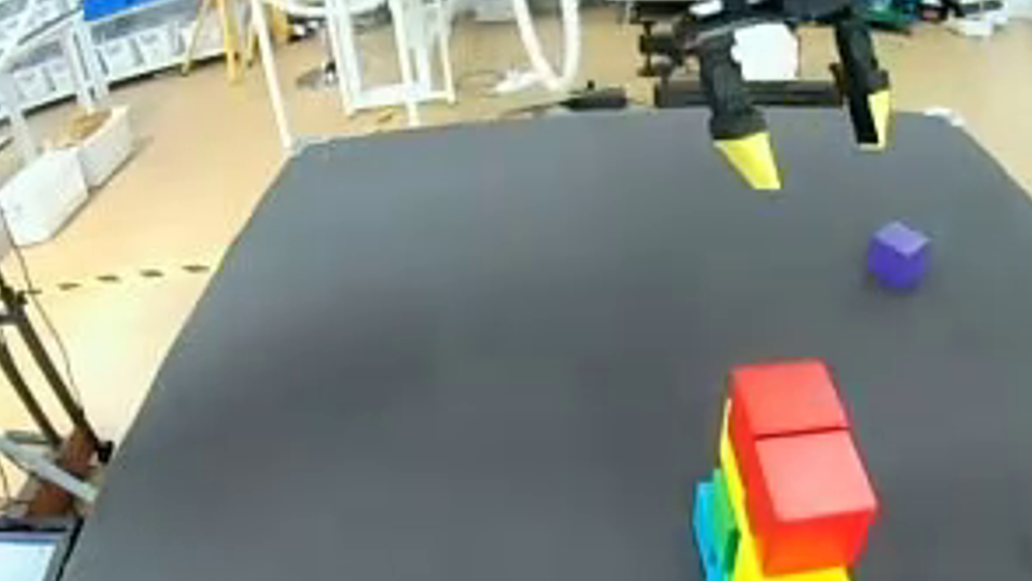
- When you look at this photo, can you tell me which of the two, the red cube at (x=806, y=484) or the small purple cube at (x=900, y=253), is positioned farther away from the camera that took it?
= small purple cube
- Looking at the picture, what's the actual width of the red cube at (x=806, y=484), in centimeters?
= 3.5
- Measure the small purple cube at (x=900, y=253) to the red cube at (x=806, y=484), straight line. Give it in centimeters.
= 30.9
